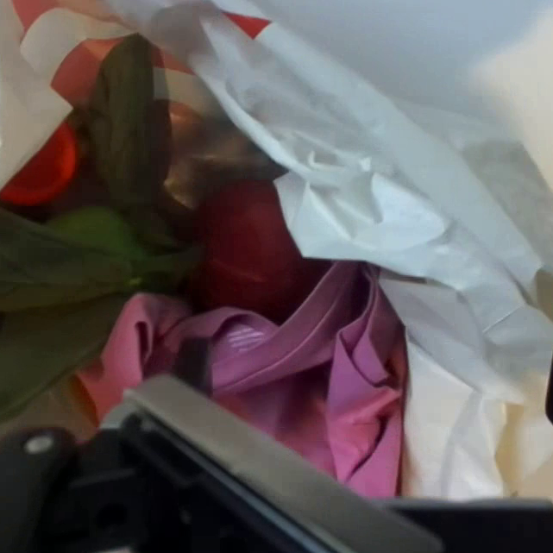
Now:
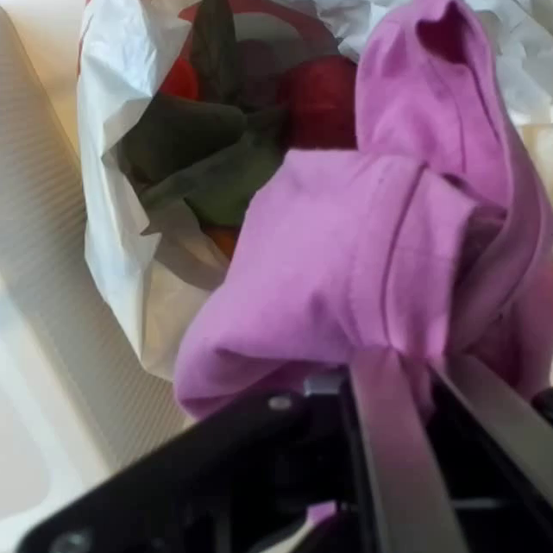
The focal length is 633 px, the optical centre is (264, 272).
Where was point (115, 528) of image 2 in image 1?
on the gripper
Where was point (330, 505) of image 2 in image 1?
on the gripper
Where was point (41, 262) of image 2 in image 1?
out of view
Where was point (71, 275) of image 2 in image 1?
out of view
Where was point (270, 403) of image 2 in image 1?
on the gripper
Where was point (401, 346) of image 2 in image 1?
moved
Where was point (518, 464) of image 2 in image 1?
on the gripper
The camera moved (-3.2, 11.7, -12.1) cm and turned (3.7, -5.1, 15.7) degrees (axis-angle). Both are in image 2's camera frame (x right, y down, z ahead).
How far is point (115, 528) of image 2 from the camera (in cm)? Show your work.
Same point in image 1: it moves with the camera, so can't triangulate
Estimated depth ~ 8.3 cm
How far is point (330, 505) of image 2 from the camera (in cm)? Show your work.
Same point in image 1: it moves with the camera, so can't triangulate
Estimated depth ~ 12.2 cm
